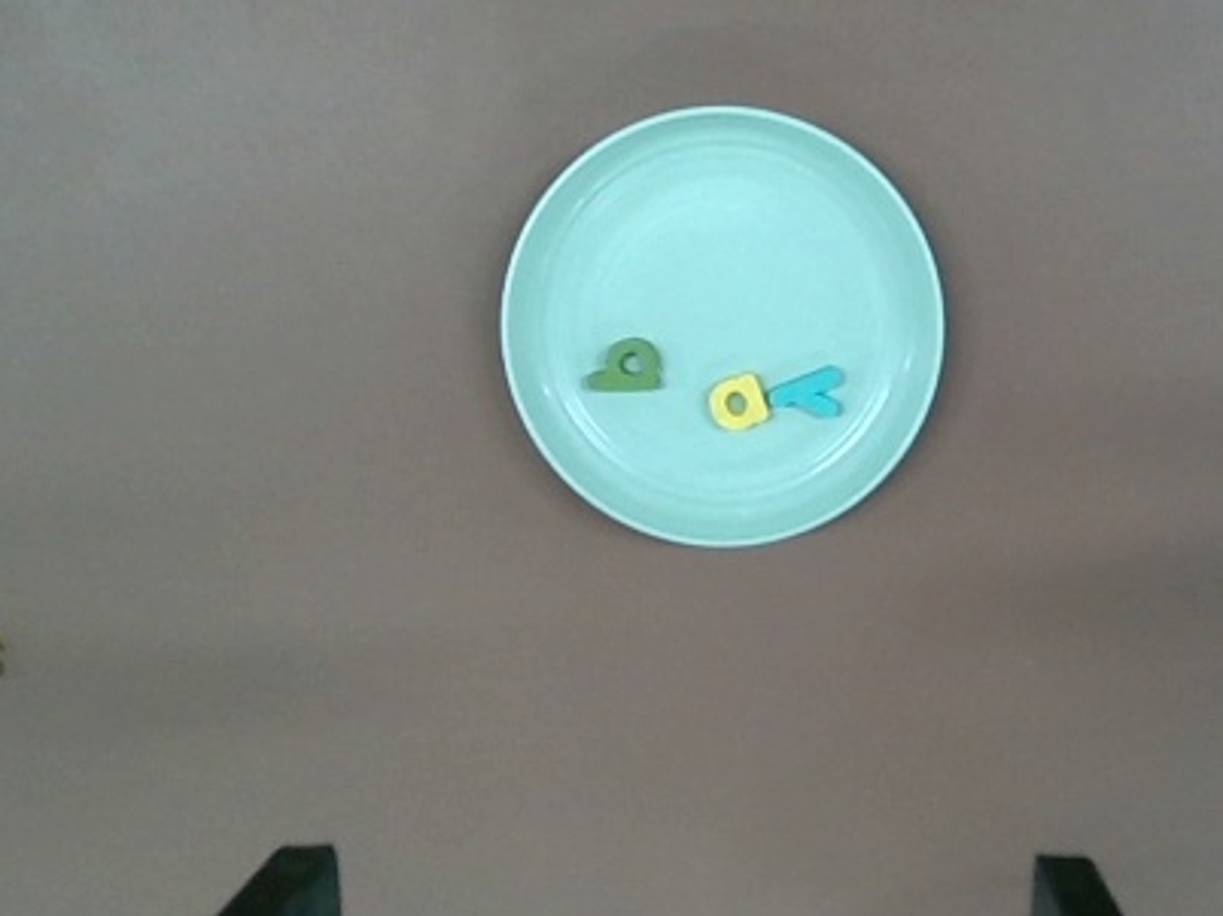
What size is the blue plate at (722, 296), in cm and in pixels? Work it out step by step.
Real span ≈ 19.8 cm
Opposite edges: (722, 108), (722, 546)
Apparent span = 546 - 108 = 438 px
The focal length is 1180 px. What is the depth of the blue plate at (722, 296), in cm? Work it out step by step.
Depth = focal length * real span / apparent span = 1180 * 19.8 / 438 = 53.3 cm
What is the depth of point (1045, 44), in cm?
52.6
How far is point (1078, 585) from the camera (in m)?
0.582
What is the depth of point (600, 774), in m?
0.602
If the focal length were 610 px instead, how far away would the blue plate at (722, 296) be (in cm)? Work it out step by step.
Depth = focal length * real span / apparent span = 610 * 19.8 / 438 = 27.6 cm
